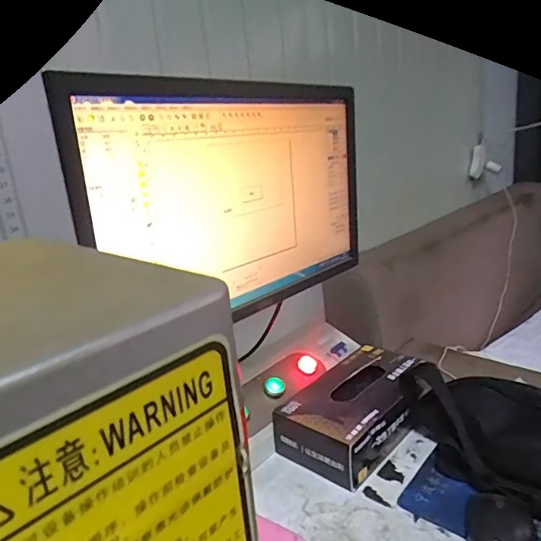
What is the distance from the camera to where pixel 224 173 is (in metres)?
0.503

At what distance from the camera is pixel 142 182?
0.433 metres

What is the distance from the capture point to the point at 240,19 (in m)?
0.806

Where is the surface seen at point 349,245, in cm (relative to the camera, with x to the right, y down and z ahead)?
(11.6, -3.7, 69.8)

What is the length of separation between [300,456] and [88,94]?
1.518ft

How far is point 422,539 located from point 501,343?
1.076 meters

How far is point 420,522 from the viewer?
0.495m

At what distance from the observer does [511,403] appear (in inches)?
21.56

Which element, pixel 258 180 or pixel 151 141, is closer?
pixel 151 141

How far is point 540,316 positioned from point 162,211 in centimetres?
148.3

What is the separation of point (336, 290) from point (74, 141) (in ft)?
2.489

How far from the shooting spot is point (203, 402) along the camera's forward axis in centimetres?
9.9

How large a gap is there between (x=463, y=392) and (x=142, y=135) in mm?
460

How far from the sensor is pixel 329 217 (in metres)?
0.658

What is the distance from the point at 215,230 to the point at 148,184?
97 millimetres

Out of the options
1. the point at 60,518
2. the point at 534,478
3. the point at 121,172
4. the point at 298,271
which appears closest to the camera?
the point at 60,518

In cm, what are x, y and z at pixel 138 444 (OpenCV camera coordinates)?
(-2.5, 3.3, 8.9)

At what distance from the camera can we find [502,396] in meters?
0.555

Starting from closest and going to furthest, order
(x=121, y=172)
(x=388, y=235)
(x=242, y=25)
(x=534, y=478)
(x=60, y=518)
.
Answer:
1. (x=60, y=518)
2. (x=121, y=172)
3. (x=534, y=478)
4. (x=242, y=25)
5. (x=388, y=235)

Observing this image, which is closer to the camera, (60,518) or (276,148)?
(60,518)

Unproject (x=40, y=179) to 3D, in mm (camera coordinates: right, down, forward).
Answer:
(-162, -64, 332)

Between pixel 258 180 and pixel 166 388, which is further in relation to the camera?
pixel 258 180

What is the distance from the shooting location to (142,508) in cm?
9.2
